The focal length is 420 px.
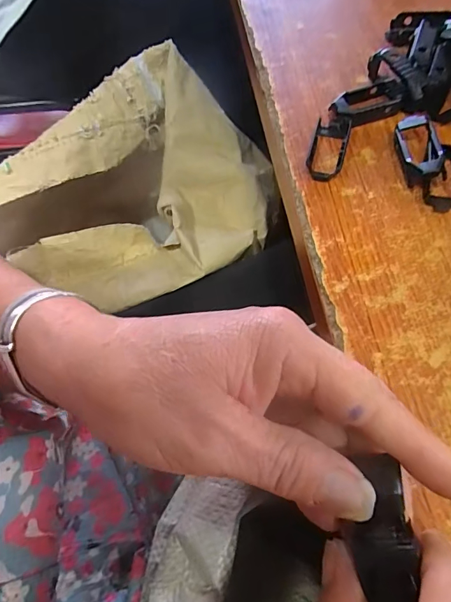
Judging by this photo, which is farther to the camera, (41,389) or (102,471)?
(102,471)

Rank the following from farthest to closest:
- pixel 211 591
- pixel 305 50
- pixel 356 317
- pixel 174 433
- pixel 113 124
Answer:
pixel 113 124, pixel 305 50, pixel 211 591, pixel 356 317, pixel 174 433

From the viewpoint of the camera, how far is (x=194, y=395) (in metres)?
0.142

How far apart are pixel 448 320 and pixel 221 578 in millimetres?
190

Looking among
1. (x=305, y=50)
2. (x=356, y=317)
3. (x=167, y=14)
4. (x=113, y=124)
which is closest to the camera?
(x=356, y=317)

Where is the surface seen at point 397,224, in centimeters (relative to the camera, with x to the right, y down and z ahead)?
(10.1, -4.5, 24.6)

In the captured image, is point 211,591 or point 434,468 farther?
point 211,591

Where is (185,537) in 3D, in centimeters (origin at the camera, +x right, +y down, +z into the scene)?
(-2.4, 14.2, 25.3)

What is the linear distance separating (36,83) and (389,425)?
2.113 feet

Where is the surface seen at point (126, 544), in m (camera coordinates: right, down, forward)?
(-0.066, 0.161, 0.278)

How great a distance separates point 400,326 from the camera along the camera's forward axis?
8.57 inches

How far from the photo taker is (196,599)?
242 millimetres

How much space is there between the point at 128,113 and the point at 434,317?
0.380 m

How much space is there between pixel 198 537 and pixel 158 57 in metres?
0.473

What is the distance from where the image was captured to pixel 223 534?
0.244 metres

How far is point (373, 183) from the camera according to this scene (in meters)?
0.262

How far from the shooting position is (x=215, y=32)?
557 mm

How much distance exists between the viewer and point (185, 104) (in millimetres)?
472

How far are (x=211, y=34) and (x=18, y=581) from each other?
61.1 cm

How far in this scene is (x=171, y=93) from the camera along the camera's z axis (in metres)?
0.473

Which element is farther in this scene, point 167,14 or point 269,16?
point 167,14

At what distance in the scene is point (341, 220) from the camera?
0.250 metres

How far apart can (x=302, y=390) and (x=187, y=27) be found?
1.895ft
